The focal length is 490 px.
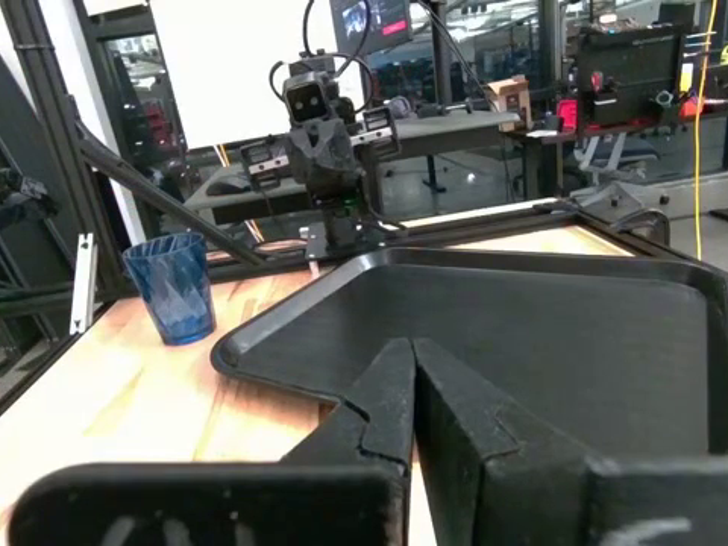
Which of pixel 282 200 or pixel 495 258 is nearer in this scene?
pixel 495 258

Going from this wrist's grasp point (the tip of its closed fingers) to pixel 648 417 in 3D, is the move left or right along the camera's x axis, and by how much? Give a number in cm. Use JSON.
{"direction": "right", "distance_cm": 19.2}

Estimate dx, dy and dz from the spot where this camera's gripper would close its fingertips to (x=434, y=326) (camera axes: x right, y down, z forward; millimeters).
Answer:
(63, 38, 413)

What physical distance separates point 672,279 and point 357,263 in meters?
0.382

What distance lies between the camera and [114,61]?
302.8cm

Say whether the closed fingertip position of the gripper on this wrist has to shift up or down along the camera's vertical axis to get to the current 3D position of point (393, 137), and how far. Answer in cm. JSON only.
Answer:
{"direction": "up", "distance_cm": 17.7}

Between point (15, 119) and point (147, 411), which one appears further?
point (15, 119)

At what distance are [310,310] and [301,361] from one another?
12.4cm

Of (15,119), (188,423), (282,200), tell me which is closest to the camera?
(188,423)

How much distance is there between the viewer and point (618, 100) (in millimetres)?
2253

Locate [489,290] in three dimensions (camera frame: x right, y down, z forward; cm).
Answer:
(14.9, 2.1, 58.7)

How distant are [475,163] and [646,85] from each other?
5.884 feet

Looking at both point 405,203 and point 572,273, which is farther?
point 405,203

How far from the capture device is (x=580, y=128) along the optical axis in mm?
2344

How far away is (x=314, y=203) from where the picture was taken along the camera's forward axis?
0.751m

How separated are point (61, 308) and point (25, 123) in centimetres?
238.6

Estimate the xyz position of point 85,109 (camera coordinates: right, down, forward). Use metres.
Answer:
(-1.547, -0.906, 2.740)

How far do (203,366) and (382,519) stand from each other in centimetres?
52.0

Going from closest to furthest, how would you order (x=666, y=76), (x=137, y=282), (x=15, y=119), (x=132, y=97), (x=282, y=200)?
(x=137, y=282) → (x=282, y=200) → (x=666, y=76) → (x=15, y=119) → (x=132, y=97)

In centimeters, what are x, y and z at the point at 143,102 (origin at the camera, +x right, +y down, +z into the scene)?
(-138.8, -107.4, 310.6)

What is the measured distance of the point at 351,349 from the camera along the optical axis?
19.80 inches

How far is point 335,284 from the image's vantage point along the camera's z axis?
0.656 metres

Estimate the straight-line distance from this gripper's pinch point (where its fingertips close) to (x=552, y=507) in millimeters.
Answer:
66

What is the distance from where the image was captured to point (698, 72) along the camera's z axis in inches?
91.64

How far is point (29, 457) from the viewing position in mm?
415

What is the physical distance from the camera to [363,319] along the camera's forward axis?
56.2 centimetres

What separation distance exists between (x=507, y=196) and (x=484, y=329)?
358.3cm
